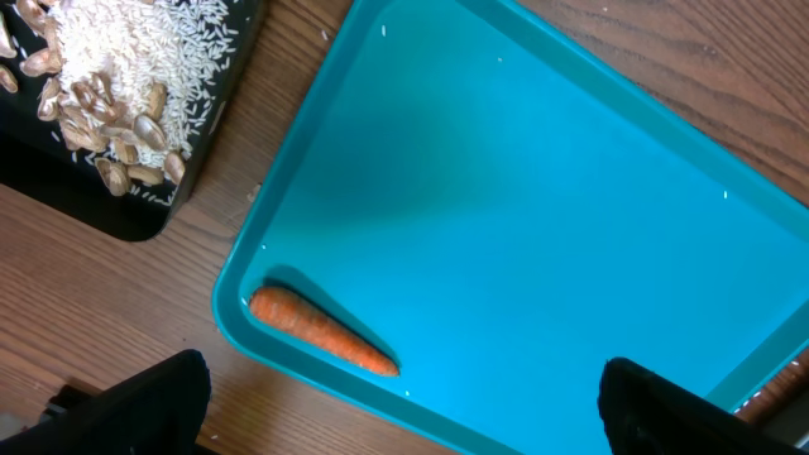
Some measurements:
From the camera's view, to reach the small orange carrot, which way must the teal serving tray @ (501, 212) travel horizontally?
Left.
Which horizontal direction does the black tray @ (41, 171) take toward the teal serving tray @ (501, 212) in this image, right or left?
Right.
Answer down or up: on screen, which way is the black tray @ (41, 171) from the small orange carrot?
Up.
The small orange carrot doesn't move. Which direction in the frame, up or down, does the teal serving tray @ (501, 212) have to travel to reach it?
Down.
